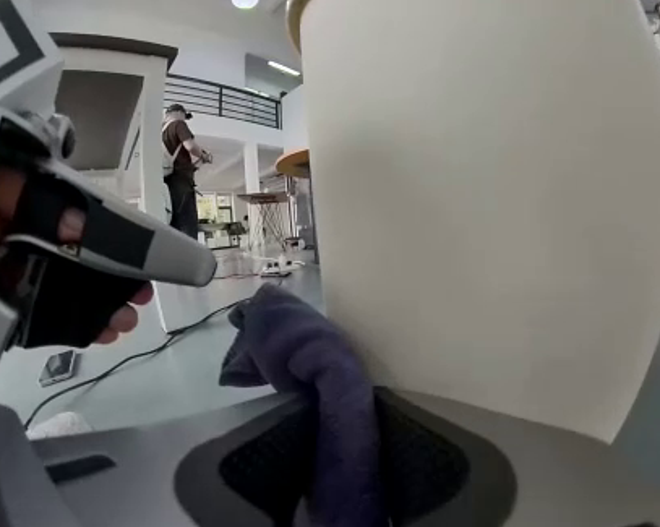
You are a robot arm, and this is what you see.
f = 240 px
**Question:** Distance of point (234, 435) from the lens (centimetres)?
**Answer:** 6.2 cm

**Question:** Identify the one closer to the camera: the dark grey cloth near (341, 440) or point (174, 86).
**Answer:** The dark grey cloth near (341, 440)

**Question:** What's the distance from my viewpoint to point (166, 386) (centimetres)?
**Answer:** 35.1 cm

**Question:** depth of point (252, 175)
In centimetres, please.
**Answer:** 524.3 cm

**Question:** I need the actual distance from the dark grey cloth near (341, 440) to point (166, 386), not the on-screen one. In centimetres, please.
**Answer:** 41.6 cm

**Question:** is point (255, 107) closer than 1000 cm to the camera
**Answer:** Yes

